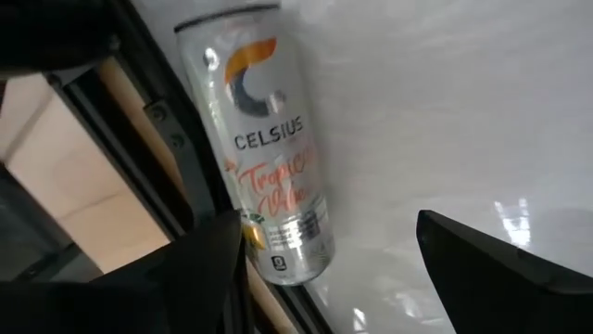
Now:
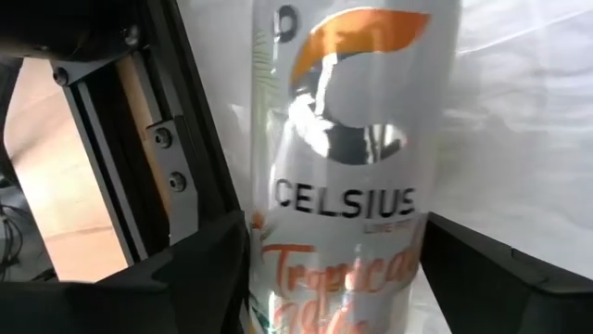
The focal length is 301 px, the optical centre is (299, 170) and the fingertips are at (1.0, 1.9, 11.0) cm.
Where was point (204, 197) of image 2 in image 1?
[198, 148]
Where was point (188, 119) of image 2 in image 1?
[172, 97]
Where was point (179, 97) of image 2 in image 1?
[161, 82]
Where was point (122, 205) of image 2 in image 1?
[133, 170]
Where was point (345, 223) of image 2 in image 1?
[275, 144]
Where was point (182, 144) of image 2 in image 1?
[174, 114]
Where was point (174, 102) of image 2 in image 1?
[159, 86]
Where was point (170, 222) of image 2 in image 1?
[178, 173]
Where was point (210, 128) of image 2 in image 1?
[189, 102]
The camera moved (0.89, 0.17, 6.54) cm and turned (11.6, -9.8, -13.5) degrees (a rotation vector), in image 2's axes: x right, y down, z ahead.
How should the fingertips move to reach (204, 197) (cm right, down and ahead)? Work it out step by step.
Same point in image 1: (198, 148)
Lens distortion: small
With the camera's turn undone = (198, 148) rotated by (-11.6, 9.8, 13.5) degrees = (253, 192)
Parallax in x = 253 - 204 = 49 px
Pixels from centre = 253 - 299 = -46 px
Depth = (focal length · move right - pixels from centre · move ahead) / parallax = (301 · 0.89 - (-46) · 6.54) / 49 = (267.89 - (-300.84)) / 49 = 568.73 / 49 = 11.6 cm
Right of the camera = (x - centre x) · depth / focal length = (204 - 299) · 11.6 / 301 = -3.7 cm
Down from the camera = (y - centre y) · depth / focal length = (197 - 170) · 11.6 / 301 = 1.0 cm
From the fingertips = (right, down, depth) - fingertips = (-3.7, 1.0, 11.6) - (1.0, 1.9, 11.0) = (-4.7, -0.9, 0.6) cm
If I closed now, would that point be between the fingertips? maybe
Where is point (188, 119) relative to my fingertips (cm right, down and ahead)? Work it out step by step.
Same point in image 1: (172, 97)
Lens distortion: small
With the camera's turn undone = (172, 97) rotated by (-11.6, 9.8, 13.5) degrees = (244, 142)
Parallax in x = 244 - 188 = 56 px
Pixels from centre = 244 - 299 = -55 px
Depth = (focal length · move right - pixels from centre · move ahead) / parallax = (301 · 0.89 - (-55) · 6.54) / 56 = (267.89 - (-359.7)) / 56 = 627.59 / 56 = 11.2 cm
Right of the camera = (x - centre x) · depth / focal length = (188 - 299) · 11.2 / 301 = -4.1 cm
Down from the camera = (y - centre y) · depth / focal length = (119 - 170) · 11.2 / 301 = -1.9 cm
From the fingertips = (right, down, depth) - fingertips = (-4.1, -1.9, 11.2) - (1.0, 1.9, 11.0) = (-5.1, -3.8, 0.2) cm
If I closed now, would that point be between the fingertips? no
